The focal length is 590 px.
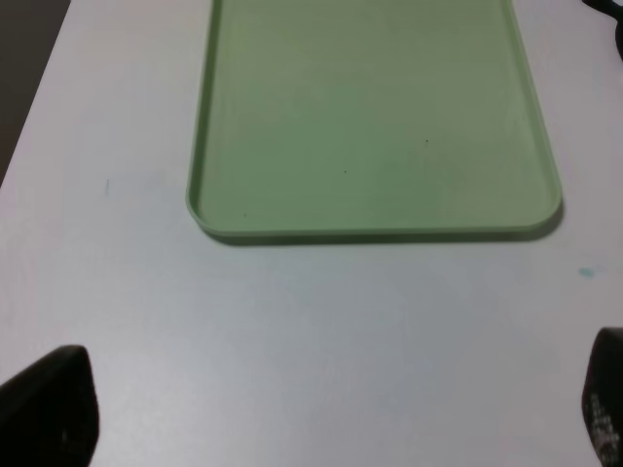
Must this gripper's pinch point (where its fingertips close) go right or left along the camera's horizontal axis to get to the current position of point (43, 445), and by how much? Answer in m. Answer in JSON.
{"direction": "left", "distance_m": 0.045}

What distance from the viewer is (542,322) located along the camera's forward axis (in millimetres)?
373

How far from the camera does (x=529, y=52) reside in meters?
0.495

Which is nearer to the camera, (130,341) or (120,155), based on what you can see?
(130,341)

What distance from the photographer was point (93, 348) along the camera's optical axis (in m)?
0.371

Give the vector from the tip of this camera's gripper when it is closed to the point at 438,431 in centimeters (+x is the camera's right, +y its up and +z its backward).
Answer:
(6.6, -8.1, -21.6)

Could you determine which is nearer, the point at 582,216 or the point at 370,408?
the point at 370,408

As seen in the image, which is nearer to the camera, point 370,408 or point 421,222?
point 370,408

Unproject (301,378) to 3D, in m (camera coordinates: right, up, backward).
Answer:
(-0.009, -0.086, -0.358)

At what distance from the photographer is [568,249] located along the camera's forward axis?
39.9 centimetres

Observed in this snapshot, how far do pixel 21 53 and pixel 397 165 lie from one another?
33.9cm

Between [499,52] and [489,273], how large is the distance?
0.208 meters

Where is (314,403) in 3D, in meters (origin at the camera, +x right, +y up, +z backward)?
(-0.001, -0.098, -0.350)

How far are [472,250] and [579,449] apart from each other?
0.310 meters

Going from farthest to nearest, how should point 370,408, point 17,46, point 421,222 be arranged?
1. point 17,46
2. point 421,222
3. point 370,408

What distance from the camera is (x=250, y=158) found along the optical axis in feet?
1.445

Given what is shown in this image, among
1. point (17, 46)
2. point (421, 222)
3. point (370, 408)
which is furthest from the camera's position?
point (17, 46)

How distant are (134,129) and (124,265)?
0.119 m

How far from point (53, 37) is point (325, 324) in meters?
0.362

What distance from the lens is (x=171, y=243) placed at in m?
0.408

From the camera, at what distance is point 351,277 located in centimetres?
39.1

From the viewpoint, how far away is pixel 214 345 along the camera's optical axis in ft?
1.212

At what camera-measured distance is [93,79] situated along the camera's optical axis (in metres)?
0.489

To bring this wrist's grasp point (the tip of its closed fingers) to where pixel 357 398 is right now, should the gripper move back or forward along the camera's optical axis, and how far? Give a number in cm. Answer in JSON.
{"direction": "forward", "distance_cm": 22.7}

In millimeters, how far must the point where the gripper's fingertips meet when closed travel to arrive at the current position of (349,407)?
236

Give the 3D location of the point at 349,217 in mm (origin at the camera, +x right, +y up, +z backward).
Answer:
(23, 14, -412)

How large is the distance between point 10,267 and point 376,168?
0.262 metres
